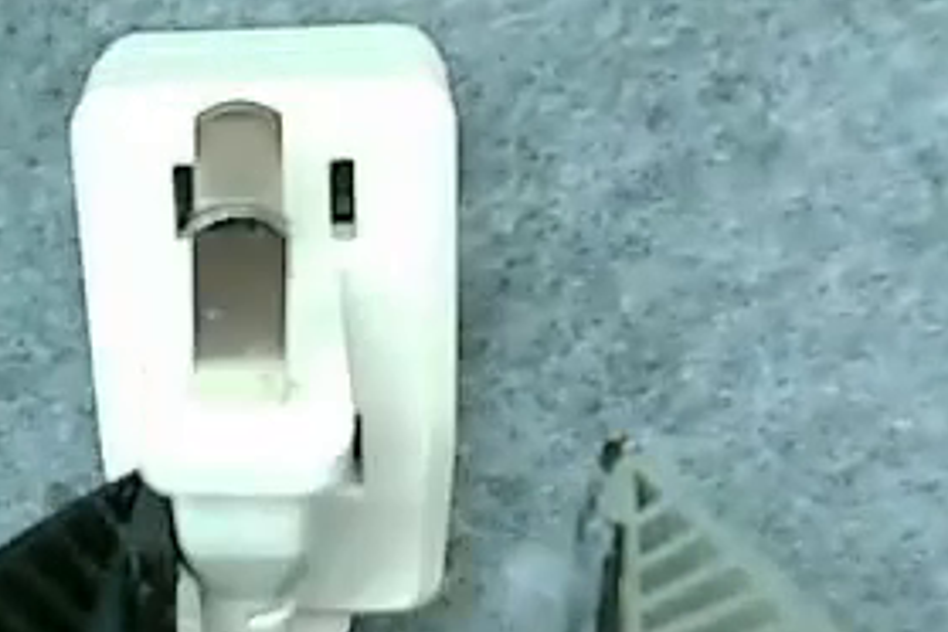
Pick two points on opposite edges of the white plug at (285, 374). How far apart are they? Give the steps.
Real size ~ 2.9 cm
Edge pixels: (96, 383), (453, 367)
Size in the image = sqrt((453 - 96)**2 + (383 - 367)**2) = 357 px
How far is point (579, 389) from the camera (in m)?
0.142
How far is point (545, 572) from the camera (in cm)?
15.0
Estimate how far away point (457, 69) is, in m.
0.130
